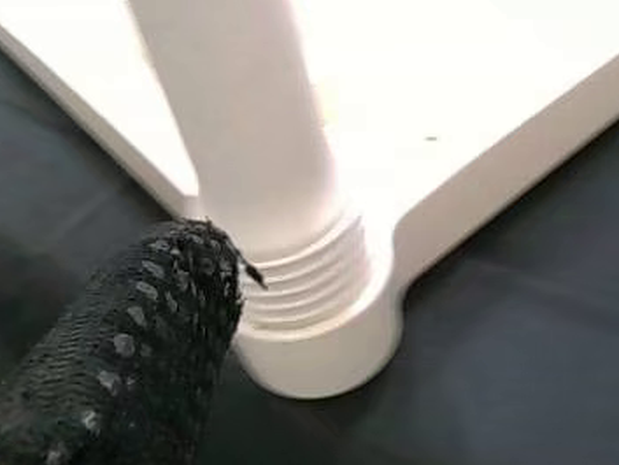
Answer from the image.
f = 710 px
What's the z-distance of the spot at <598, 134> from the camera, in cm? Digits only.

26.2

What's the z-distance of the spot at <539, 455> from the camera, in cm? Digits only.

18.2

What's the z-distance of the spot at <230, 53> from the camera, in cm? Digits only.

16.5

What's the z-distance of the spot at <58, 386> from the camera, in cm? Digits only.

6.6

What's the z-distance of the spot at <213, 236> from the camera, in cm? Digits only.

9.6

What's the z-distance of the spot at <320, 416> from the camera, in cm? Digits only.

21.2

